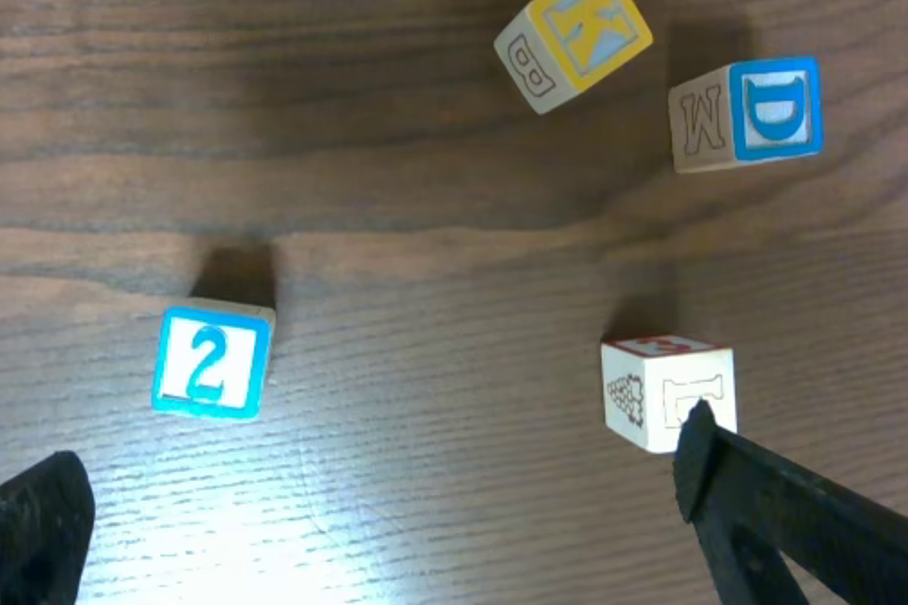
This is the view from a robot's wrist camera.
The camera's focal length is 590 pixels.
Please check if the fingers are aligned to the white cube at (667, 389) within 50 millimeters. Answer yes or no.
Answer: No.
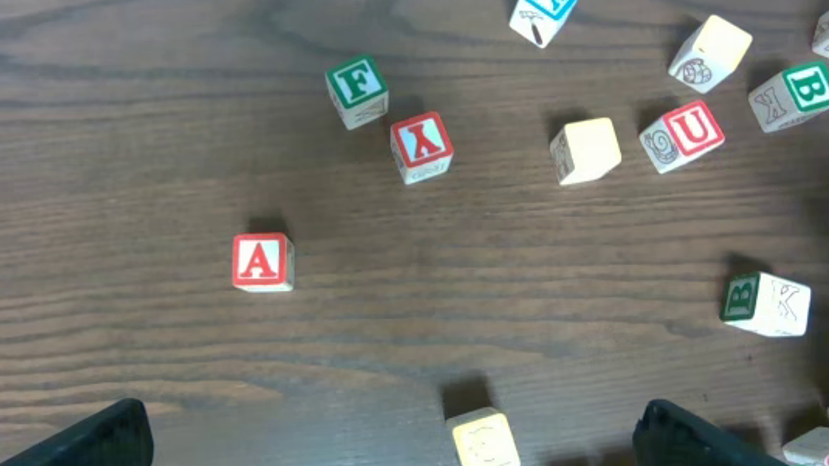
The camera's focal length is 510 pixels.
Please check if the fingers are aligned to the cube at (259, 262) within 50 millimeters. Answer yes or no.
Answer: No.
